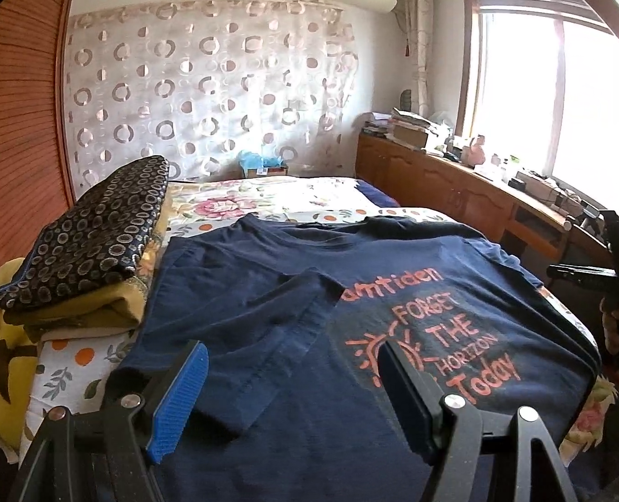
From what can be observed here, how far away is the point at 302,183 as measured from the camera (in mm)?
1481

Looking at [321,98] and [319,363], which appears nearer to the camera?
[319,363]

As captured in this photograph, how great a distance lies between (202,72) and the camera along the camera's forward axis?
5.181 ft

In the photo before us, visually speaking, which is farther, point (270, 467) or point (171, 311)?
point (171, 311)

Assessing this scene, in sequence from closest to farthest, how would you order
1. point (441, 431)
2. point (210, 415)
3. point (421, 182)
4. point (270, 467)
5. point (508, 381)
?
point (441, 431), point (270, 467), point (210, 415), point (508, 381), point (421, 182)

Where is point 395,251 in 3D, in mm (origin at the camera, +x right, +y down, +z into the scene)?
(119, -1, 377)

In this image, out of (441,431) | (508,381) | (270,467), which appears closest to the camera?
(441,431)

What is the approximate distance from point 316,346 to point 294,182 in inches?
52.56

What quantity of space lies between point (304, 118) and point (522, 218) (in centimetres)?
167.3

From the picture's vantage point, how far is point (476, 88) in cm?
159.0

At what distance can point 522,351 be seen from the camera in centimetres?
23.8

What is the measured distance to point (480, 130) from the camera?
5.585 ft

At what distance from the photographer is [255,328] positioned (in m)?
0.24

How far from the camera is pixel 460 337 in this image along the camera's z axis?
0.26m

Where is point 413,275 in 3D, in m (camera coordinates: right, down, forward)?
(0.132, 0.029, 0.338)

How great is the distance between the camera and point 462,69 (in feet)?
5.19

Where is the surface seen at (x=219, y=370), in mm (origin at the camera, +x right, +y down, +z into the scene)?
(-69, 91, 194)

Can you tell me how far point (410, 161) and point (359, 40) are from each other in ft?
3.83

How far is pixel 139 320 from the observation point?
0.21 metres

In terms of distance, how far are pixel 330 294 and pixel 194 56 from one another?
2.02m

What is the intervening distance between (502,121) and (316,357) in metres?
2.18

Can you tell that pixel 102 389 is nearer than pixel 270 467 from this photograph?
No

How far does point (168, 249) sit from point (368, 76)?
237.8cm
